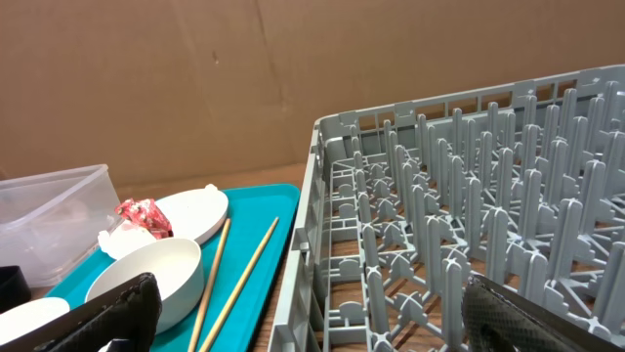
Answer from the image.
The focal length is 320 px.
Pixel x=87, y=66 is farther from the camera than pixel x=478, y=27 by 11.8 centimetres.
Of pixel x=255, y=92 and pixel x=413, y=310, the camera is closer to pixel x=413, y=310.
The actual distance between pixel x=178, y=83 and pixel x=478, y=27 is close to 53.8 centimetres.
